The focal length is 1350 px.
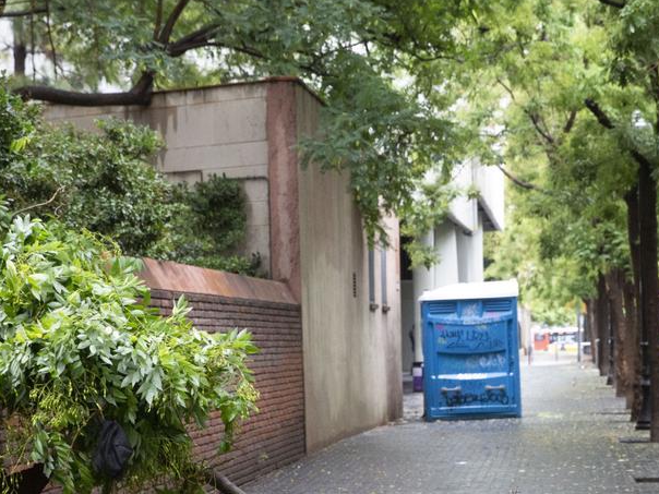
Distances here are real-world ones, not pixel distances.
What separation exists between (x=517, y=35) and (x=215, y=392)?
15410mm

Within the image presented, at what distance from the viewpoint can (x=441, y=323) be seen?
88.3 feet

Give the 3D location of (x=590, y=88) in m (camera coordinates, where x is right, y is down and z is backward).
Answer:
(3.62, -2.19, -18.83)

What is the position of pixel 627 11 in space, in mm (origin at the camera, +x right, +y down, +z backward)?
(3091, -2436, -14098)

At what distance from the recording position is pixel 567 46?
2138 cm

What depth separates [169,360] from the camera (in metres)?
6.78

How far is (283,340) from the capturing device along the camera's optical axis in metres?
17.9

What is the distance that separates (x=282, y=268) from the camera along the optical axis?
19.1 m

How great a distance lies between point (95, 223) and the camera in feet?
45.0

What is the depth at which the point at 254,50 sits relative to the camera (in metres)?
17.8

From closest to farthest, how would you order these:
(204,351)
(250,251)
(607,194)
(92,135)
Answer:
(204,351) < (92,135) < (250,251) < (607,194)

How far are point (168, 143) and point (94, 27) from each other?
3713 millimetres

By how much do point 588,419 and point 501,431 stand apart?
2.91 m

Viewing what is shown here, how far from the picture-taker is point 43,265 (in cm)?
732

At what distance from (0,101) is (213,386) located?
2424 mm

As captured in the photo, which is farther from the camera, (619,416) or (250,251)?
(619,416)

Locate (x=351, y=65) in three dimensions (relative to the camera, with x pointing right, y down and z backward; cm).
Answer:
(30, -244, -1841)

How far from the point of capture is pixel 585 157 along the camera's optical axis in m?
22.1

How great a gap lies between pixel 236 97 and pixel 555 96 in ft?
18.7

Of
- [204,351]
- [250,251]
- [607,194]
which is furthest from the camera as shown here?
[607,194]

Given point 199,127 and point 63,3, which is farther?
point 199,127

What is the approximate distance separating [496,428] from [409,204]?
6.40 meters
